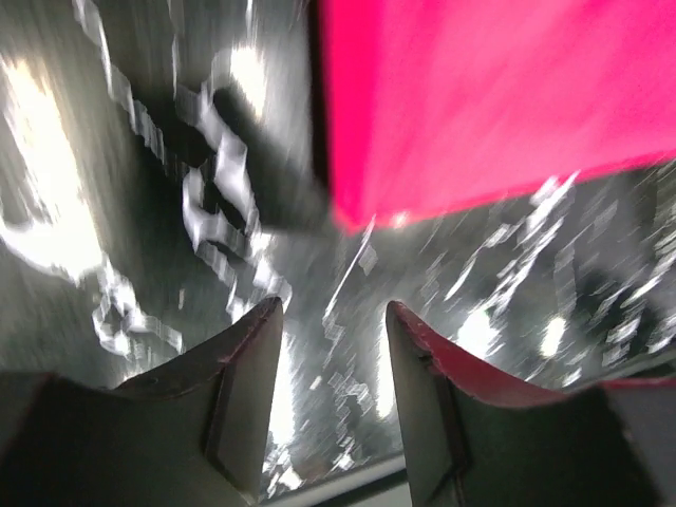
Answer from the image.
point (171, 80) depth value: 12.7 cm
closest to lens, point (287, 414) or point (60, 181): Point (60, 181)
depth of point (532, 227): 22.3 cm
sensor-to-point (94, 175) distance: 13.1 cm
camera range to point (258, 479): 11.5 cm
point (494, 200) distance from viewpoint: 20.3 cm
